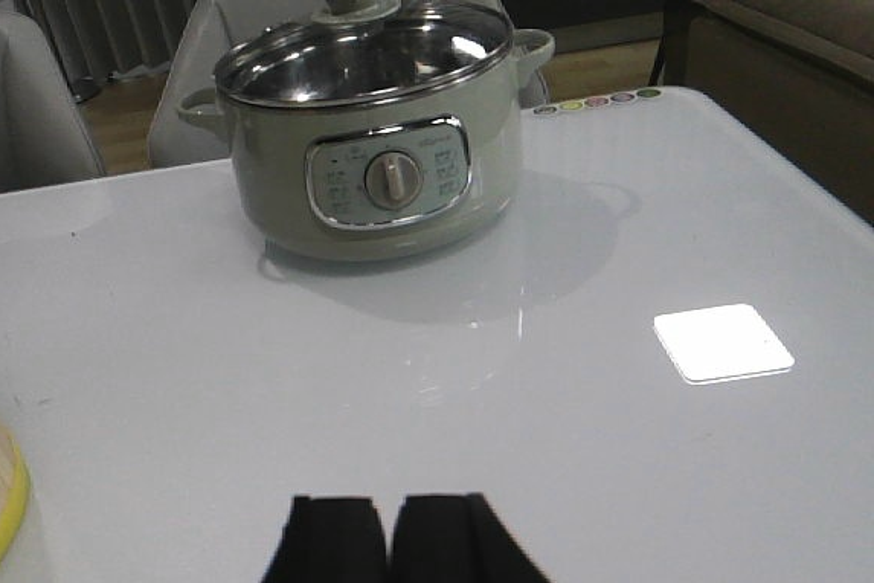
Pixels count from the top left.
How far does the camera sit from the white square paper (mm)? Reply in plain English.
The white square paper lies at roughly 478 millimeters from the camera.
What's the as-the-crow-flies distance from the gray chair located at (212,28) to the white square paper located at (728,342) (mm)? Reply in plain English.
The distance separating the gray chair located at (212,28) and the white square paper located at (728,342) is roughly 733 millimeters.
